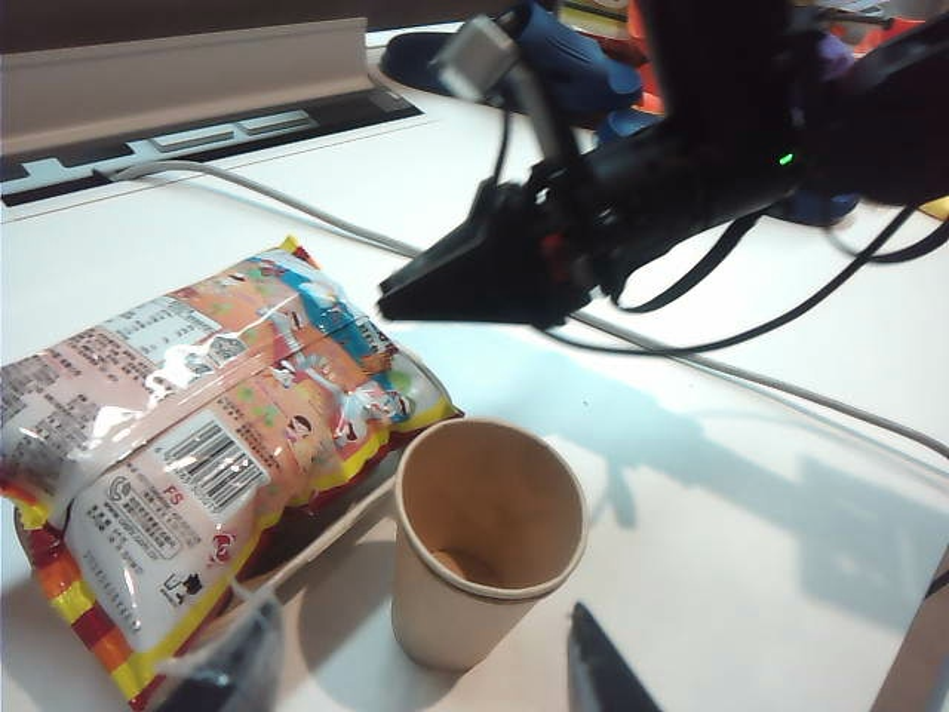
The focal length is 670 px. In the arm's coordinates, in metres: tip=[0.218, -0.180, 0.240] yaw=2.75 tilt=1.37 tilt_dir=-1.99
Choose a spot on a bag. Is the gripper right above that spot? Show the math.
Bag: at (194, 447)
Where the gripper would land: below the image
Gap right in the image ≈ -0.083 m
Gap up in the image ≈ 0.116 m
Image right, in the arm's axes = (cos(yaw), sin(yaw)) = (cos(2.75), sin(2.75)) = (-0.924, 0.382)
Image up, in the arm's axes = (-sin(yaw), cos(yaw)) = (-0.382, -0.924)
Move = gap right · image right + gap up · image up = -0.083 · (-0.924, 0.382) + 0.116 · (-0.382, -0.924) = (0.032, -0.139) m
New position = tip + move = (0.218, -0.180) + (0.032, -0.139) = (0.250, -0.319) m
Length of the move = √(0.032² + (-0.139)²) = 0.143 m
Lined up (within 0.02 m)? 0.143 ≥ 0.02, so no
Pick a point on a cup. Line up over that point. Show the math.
Cup: at (488, 542)
Where the gripper would land: below the image
Gap right in the image ≈ 0.036 m
Gap up in the image ≈ 0.138 m
Image right, in the arm's axes = (cos(yaw), sin(yaw)) = (cos(2.75), sin(2.75)) = (-0.924, 0.382)
Image up, in the arm's axes = (-sin(yaw), cos(yaw)) = (-0.382, -0.924)
Move = gap right · image right + gap up · image up = 0.036 · (-0.924, 0.382) + 0.138 · (-0.382, -0.924) = (-0.086, -0.114) m
New position = tip + move = (0.218, -0.180) + (-0.086, -0.114) = (0.132, -0.294) m
Length of the move = √((-0.086)² + (-0.114)²) = 0.143 m
Already lined up (within 0.02 m)? 0.143 ≥ 0.02, so no
